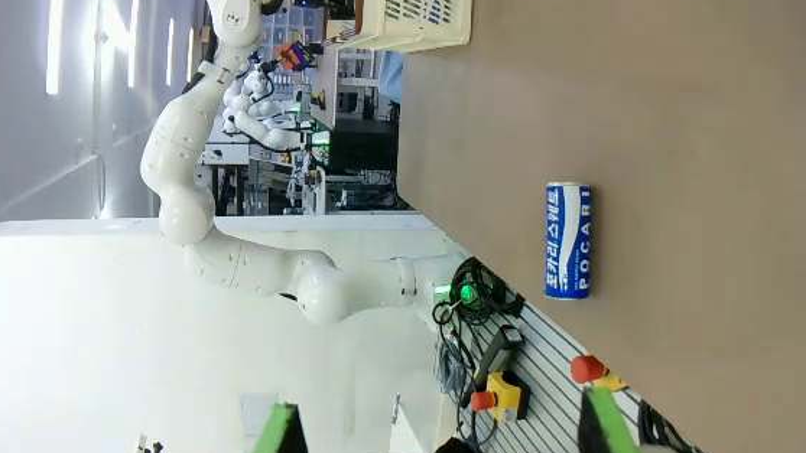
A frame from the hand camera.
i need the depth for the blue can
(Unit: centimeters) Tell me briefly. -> 56.4 cm.
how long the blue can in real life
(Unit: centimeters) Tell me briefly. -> Somewhere around 13.0 cm.
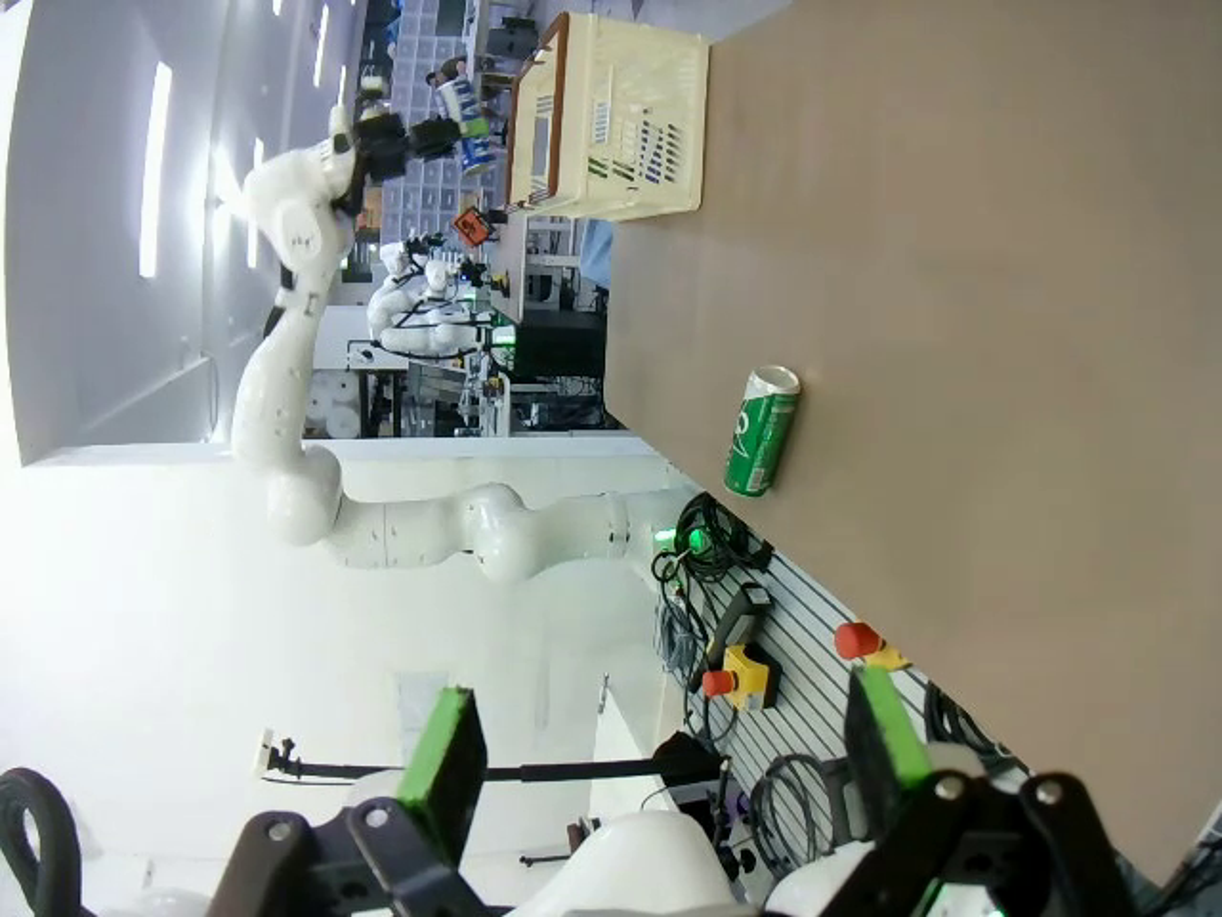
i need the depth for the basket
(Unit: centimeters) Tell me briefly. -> 78.4 cm.
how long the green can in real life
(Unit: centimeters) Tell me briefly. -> Somewhere around 13.7 cm.
